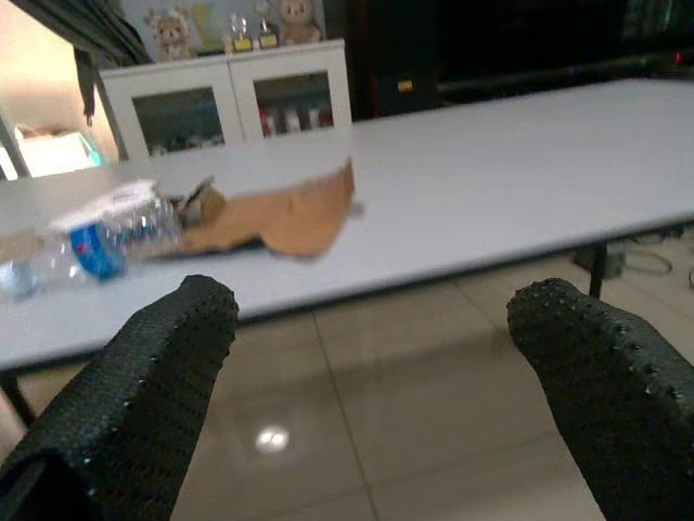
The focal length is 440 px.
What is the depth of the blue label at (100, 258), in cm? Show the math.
Real size: about 4.5 cm
Edge pixels: (79, 229), (113, 276)
Apparent size = sqrt((113 - 79)^2 + (276 - 229)^2) = 58 px
Depth = focal length * real size / apparent size = 440 * 4.5 / 58 = 34.1 cm
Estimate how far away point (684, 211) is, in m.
0.35
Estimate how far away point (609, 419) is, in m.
0.07
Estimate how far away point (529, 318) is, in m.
0.10
